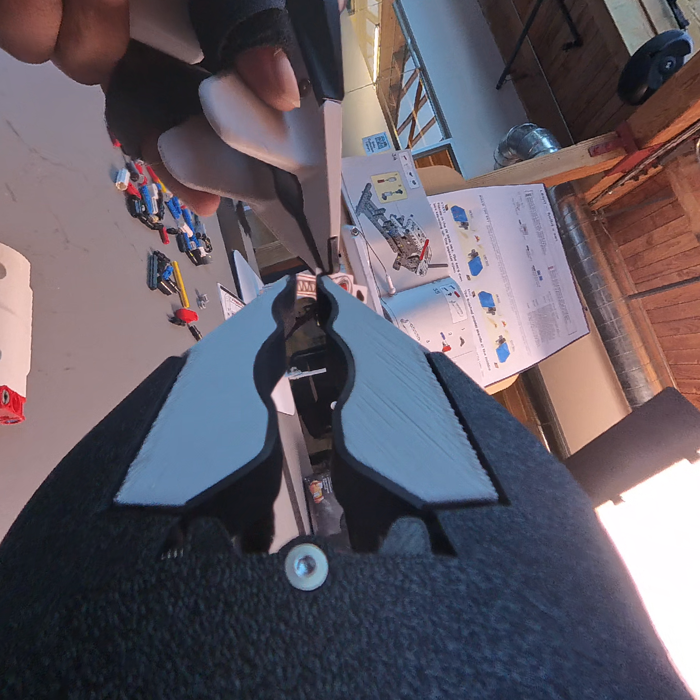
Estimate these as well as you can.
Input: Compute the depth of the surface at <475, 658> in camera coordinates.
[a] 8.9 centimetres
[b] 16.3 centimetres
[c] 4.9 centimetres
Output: c
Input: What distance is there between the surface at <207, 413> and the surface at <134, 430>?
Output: 1.4 centimetres
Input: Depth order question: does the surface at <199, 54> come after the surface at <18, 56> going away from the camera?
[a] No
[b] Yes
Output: b
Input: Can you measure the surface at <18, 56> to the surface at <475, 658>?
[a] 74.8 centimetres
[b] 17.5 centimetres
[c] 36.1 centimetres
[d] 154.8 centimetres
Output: b
